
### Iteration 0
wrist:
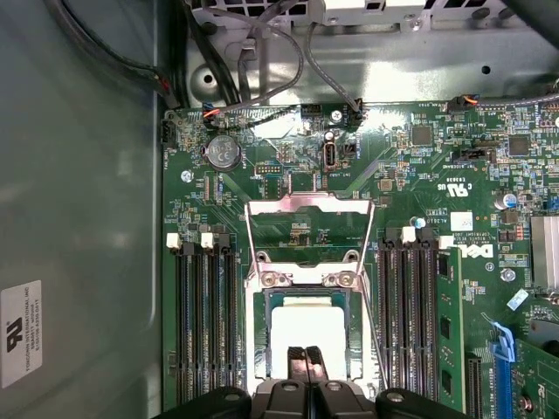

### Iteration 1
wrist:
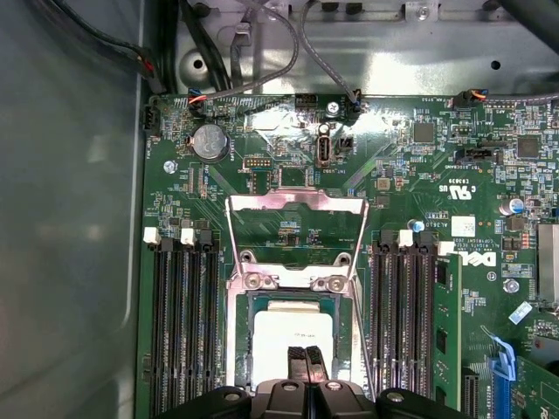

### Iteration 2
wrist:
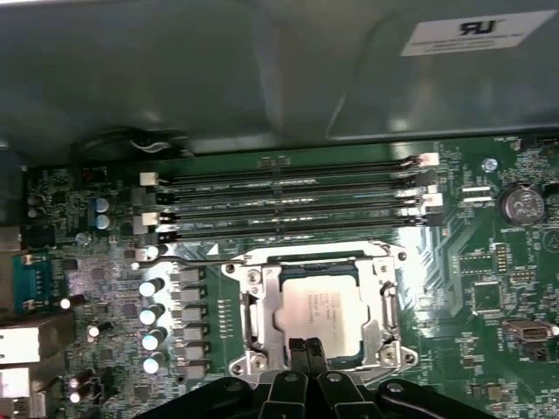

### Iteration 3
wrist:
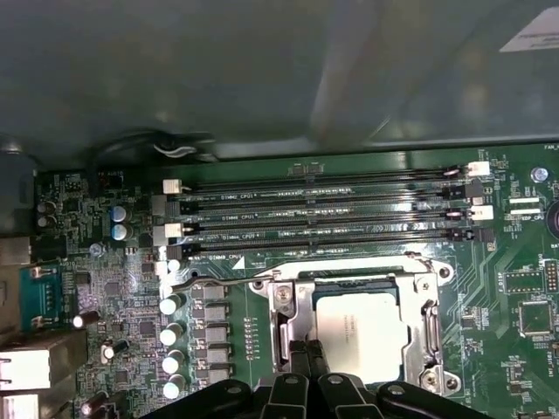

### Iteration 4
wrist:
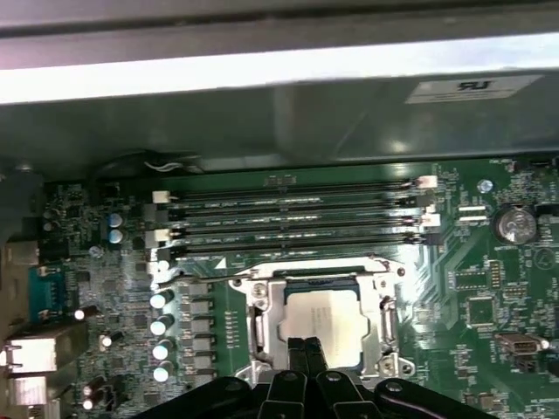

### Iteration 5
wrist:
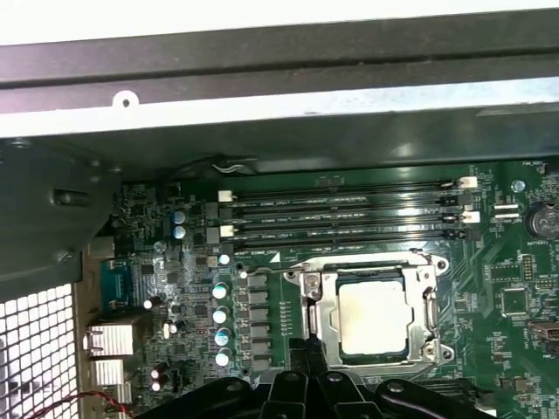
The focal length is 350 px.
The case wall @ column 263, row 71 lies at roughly 7 centimeters from the camera.
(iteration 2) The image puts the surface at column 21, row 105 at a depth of 11 centimeters.
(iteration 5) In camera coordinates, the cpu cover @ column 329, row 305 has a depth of 21 centimeters.
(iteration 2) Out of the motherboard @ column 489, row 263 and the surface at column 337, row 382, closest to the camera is the surface at column 337, row 382.
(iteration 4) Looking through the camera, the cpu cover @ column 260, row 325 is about 19 centimeters away.
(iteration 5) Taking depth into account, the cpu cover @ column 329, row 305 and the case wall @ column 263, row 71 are 17 centimeters apart.
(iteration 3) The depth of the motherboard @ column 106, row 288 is 18 centimeters.
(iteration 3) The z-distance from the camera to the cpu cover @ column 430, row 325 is 17 centimeters.
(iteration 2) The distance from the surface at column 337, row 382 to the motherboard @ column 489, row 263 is 13 centimeters.
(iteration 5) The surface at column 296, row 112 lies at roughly 7 centimeters from the camera.
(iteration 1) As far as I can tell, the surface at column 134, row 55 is 17 centimeters from the camera.
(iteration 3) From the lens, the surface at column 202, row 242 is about 17 centimeters away.
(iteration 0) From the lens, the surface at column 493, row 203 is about 21 centimeters away.
